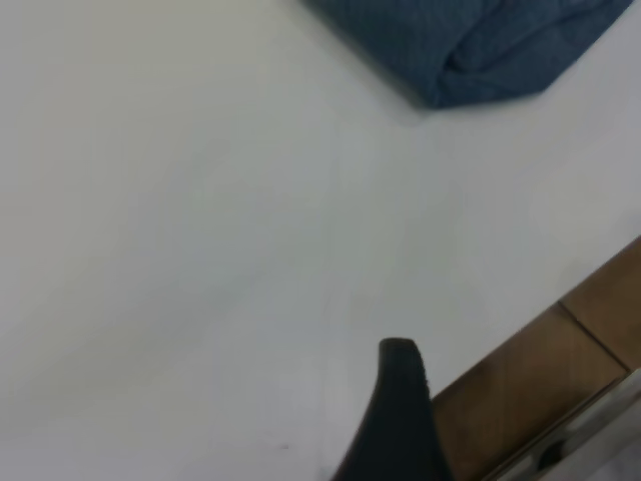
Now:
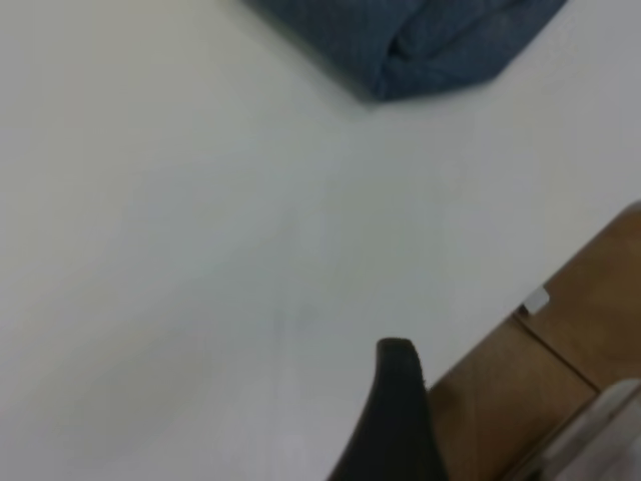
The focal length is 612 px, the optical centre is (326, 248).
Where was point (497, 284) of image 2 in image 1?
[532, 288]
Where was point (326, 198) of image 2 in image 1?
[378, 202]
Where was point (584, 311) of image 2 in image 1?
[620, 293]
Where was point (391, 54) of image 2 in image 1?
[446, 68]
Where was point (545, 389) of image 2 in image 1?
[575, 366]
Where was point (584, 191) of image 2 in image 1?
[621, 203]
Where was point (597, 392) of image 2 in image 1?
[626, 371]
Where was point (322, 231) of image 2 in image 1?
[373, 233]
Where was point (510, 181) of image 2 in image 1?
[551, 191]
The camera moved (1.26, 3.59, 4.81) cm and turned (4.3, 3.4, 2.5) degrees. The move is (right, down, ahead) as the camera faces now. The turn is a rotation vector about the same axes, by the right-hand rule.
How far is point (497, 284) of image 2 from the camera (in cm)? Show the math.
Same point in image 1: (532, 288)
Lens distortion: small
Corrected for the turn = (532, 288) rotated by (-4.3, -3.4, -2.5) degrees = (496, 325)
Shift in y = 325 − 284 = 41 px
Pixels from centre = 325 − 248 = 77 px
Depth = (focal length × move down − pixels from centre × move ahead) / shift = (612 × 3.59 − 77 × 4.81) / 41 = (2197.08 − 370.37) / 41 = 1826.71 / 41 = 44.6 cm
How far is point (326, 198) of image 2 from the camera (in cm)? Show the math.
Same point in image 1: (378, 202)
Lens distortion: small
Corrected for the turn = (378, 202) rotated by (-4.3, -3.4, -2.5) degrees = (340, 247)
Shift in y = 247 − 198 = 49 px
Pixels from centre = 247 − 248 = -1 px
Depth = (focal length × move down − pixels from centre × move ahead) / shift = (612 × 3.59 − (-1) × 4.81) / 49 = (2197.08 − (-4.81)) / 49 = 2201.89 / 49 = 44.9 cm
